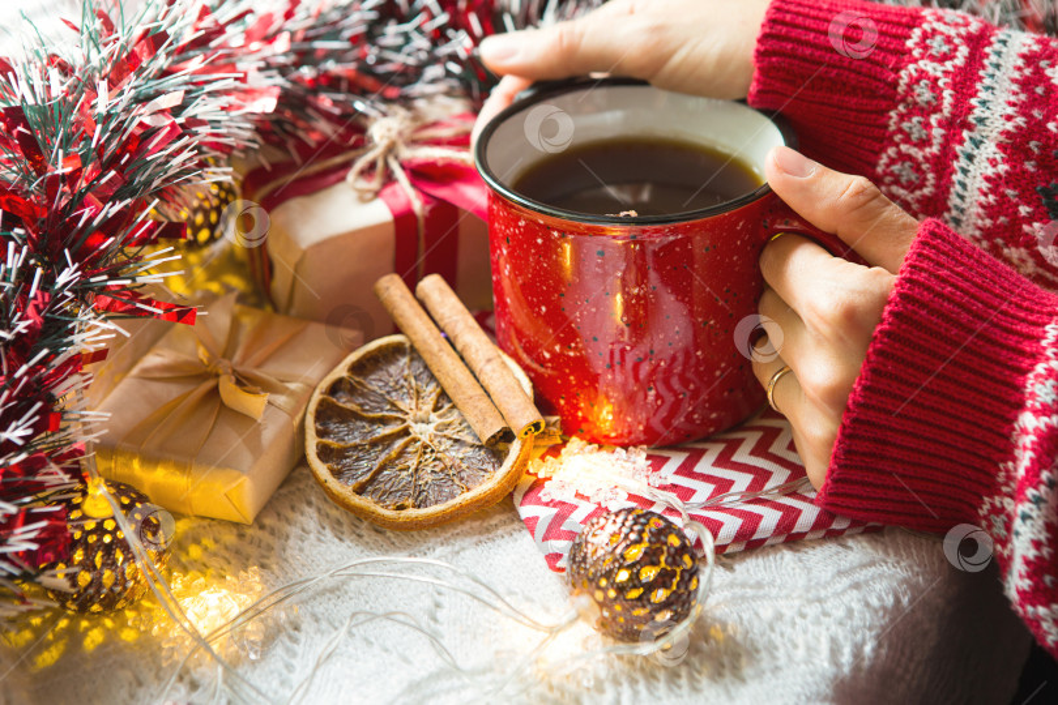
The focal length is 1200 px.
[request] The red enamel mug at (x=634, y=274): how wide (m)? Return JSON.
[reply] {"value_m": 0.094}
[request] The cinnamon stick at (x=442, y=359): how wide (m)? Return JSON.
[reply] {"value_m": 0.009}
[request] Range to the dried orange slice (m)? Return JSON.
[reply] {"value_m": 0.341}
